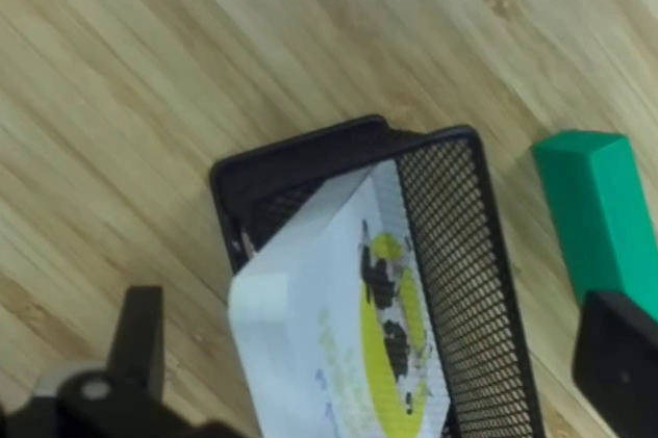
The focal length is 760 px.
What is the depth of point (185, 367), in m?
0.239
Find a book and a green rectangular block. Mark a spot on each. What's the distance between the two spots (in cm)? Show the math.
Book: at (328, 308), depth ~ 16.8 cm
Green rectangular block: at (587, 159), depth ~ 22.6 cm
Difference in the image plane ~ 9.2 cm
Depth difference = 22.6 - 16.8 = 5.8 cm
Distance = sqrt(difference in the image plane**2 + depth difference**2) = sqrt(9.2**2 + 5.8**2) = 10.9 cm
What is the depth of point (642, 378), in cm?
13.6
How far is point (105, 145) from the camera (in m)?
0.222
